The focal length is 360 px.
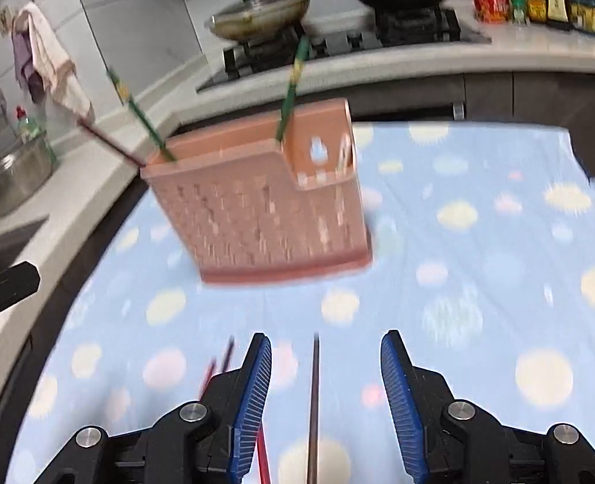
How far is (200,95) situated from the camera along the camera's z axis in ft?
2.764

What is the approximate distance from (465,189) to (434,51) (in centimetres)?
46.0

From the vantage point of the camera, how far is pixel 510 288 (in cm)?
27.5

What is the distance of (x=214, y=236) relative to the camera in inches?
13.21

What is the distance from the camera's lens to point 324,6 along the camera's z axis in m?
1.085

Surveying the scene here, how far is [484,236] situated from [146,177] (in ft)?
1.080

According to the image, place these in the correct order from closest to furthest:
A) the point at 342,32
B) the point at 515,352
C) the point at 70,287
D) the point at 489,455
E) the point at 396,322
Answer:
the point at 489,455 → the point at 515,352 → the point at 396,322 → the point at 70,287 → the point at 342,32

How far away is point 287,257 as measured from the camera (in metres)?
0.340

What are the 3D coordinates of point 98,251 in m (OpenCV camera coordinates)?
(-0.341, 0.013, 0.548)

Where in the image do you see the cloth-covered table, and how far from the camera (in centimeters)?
(526, 272), 28.1 centimeters

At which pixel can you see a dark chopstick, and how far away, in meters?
(312, 451), 0.224 meters

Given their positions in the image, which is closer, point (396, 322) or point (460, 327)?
point (460, 327)

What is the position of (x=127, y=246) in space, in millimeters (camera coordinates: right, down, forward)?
(-250, 4, 488)

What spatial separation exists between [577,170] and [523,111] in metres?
0.421

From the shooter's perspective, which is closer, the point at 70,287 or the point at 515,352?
the point at 515,352

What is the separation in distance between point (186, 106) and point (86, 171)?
0.283 metres

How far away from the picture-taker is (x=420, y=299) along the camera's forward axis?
0.296 meters

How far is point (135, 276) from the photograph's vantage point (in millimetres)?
434

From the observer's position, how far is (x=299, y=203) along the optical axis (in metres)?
0.298
